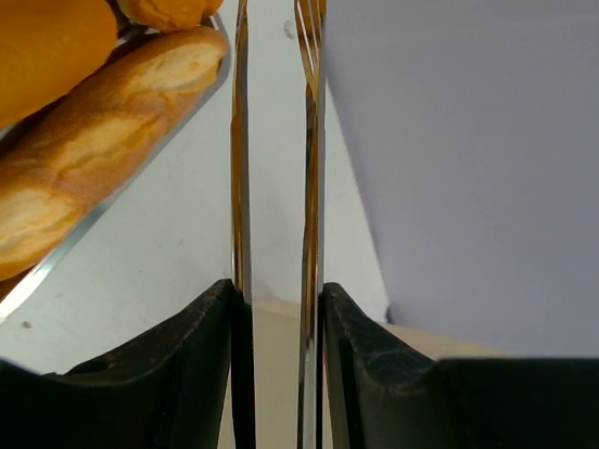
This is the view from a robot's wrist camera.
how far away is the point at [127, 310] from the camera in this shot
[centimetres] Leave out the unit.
36.6

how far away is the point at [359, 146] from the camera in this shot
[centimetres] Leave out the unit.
72.1

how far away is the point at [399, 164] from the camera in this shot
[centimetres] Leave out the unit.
71.3

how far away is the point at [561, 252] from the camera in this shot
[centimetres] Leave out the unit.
71.5

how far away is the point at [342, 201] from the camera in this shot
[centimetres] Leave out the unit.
73.1

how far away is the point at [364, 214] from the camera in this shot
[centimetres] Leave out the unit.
82.8

